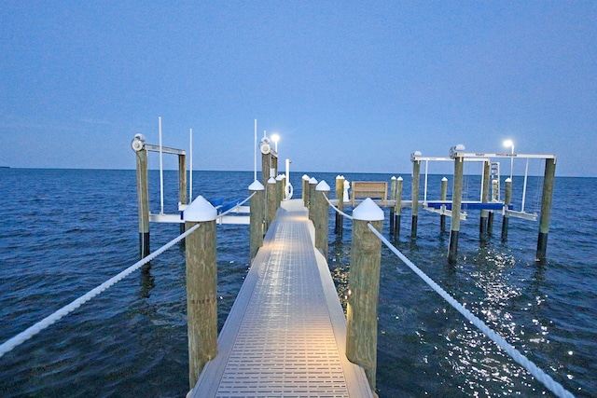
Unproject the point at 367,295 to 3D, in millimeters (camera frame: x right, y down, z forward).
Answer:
(705, 974, 3344)

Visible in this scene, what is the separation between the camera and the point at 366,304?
3361mm

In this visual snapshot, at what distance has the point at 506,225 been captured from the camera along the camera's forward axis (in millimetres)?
16797

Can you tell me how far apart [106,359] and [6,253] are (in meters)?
10.9

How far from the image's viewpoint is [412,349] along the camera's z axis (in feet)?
20.8

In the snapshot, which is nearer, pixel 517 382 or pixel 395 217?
pixel 517 382

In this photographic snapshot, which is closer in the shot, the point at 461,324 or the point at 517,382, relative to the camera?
the point at 517,382

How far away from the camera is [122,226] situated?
64.8 feet

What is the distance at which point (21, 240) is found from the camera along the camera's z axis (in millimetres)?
15297

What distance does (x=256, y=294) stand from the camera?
552 centimetres

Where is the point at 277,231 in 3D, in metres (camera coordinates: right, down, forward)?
(-0.66, 1.02, 10.35)

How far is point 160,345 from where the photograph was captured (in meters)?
6.46

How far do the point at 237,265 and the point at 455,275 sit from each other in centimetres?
764

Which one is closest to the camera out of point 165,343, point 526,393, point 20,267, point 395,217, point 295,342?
point 295,342

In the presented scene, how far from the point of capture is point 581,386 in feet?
18.1

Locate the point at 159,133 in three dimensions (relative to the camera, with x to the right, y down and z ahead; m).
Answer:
(-5.26, -2.48, 12.52)

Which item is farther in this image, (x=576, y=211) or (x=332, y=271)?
(x=576, y=211)

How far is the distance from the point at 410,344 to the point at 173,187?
65355 millimetres

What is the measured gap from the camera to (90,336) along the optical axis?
6.75 metres

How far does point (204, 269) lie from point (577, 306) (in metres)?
10.3

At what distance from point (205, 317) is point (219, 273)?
7787 mm

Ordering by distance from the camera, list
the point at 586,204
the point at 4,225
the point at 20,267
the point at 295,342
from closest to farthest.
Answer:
the point at 295,342
the point at 20,267
the point at 4,225
the point at 586,204

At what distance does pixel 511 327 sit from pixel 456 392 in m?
3.36
